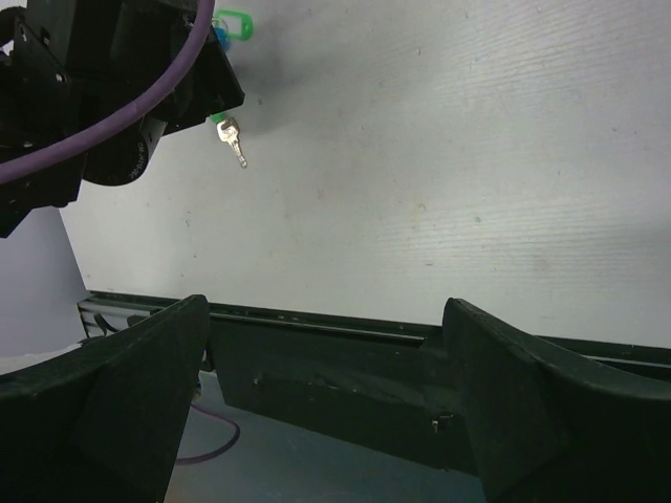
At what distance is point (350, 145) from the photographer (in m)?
0.356

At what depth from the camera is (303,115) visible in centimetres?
37.5

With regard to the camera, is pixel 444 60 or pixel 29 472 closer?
pixel 29 472

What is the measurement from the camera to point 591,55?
0.246 m

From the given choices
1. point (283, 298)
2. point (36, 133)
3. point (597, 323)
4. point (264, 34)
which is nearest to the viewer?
point (36, 133)

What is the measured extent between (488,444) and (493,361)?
2.3 centimetres

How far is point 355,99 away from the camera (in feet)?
1.118

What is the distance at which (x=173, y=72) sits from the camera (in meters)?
0.204

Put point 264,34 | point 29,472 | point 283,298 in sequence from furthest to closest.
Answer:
point 283,298
point 264,34
point 29,472

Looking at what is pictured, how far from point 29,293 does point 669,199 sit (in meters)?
0.899

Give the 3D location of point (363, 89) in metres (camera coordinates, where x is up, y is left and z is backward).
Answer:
(0.130, -0.024, -0.335)

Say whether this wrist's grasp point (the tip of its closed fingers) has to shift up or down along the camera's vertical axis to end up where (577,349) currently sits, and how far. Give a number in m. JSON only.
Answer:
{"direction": "down", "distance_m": 0.055}

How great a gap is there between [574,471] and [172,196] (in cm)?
52.7

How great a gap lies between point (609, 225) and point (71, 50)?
319 mm

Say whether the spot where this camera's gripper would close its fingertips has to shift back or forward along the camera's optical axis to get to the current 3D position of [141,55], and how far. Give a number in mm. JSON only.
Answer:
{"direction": "forward", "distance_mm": 53}

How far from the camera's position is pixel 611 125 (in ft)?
0.823

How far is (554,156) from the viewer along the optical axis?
27.3 centimetres

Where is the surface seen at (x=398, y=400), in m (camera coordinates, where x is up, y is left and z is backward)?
(-0.151, -0.066, -0.412)

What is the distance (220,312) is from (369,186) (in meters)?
0.294

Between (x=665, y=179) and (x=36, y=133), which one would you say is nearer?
(x=36, y=133)

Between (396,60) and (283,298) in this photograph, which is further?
(283,298)

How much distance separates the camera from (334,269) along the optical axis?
1.344ft

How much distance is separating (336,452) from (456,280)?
0.283 metres

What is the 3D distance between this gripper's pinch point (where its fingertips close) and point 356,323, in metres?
0.273

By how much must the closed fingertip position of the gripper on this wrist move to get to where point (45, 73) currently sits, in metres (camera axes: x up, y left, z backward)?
(0.104, 0.136, -0.047)

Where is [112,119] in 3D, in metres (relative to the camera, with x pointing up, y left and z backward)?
(0.062, 0.105, -0.194)

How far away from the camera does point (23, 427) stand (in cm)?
5.8
